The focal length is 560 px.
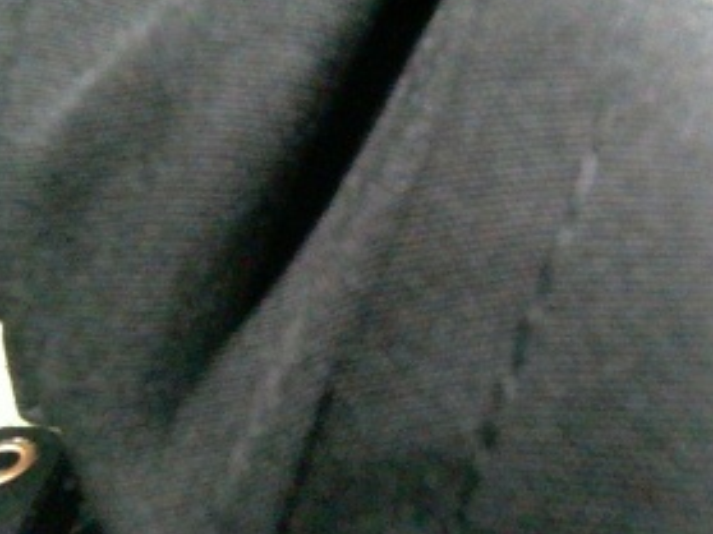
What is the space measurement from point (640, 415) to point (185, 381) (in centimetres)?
4.9

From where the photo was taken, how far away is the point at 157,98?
63 millimetres

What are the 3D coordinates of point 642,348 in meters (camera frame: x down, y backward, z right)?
(0.008, -0.055, 0.029)

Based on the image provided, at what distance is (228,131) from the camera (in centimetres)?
6.2

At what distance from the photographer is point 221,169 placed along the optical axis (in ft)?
0.20

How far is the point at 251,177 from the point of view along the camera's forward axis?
6.2 centimetres

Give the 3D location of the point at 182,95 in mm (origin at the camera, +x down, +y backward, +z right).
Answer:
(-19, -63, -20)

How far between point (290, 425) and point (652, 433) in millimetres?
37

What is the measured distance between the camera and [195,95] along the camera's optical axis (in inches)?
2.47

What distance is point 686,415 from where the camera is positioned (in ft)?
0.18

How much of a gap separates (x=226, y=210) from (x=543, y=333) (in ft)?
0.12

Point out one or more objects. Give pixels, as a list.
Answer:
- black garment (430, 284)

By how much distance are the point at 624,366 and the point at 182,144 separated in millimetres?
53

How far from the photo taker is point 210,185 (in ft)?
0.20

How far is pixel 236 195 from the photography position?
2.45 inches
